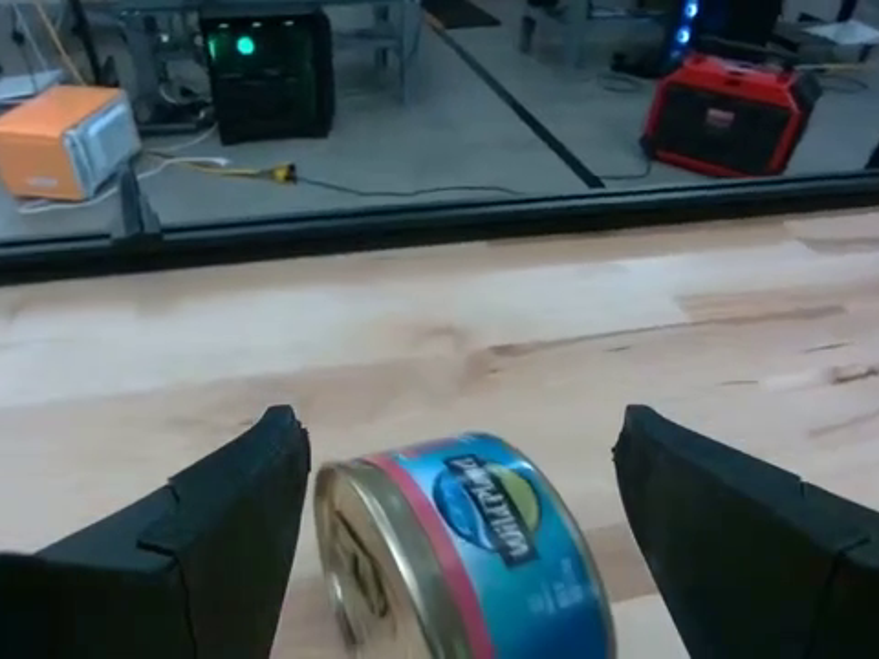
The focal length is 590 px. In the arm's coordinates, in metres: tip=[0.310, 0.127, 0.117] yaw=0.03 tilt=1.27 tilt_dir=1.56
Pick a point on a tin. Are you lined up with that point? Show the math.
Tin: pixel (464, 551)
Going straight down, the gripper lands at: (436, 527)
Offset right in the image ≈ 0.005 m
Offset up in the image ≈ -0.005 m
Image right, in the arm's axes = (cos(yaw), sin(yaw)) = (cos(0.03), sin(0.03)) = (1.000, 0.030)
Image up, in the arm's axes = (-sin(yaw), cos(yaw)) = (-0.030, 1.000)
Move = offset right · image right + offset up · image up = 0.005 · (1.000, 0.030) + (-0.005) · (-0.030, 1.000) = (0.005, -0.005) m
New position = tip + move = (0.310, 0.127) + (0.005, -0.005) = (0.315, 0.122) m
Length of the move = √(0.005² + (-0.005)²) = 0.007 m
Lined up (within 0.02 m)? 0.007 < 0.02, so yes
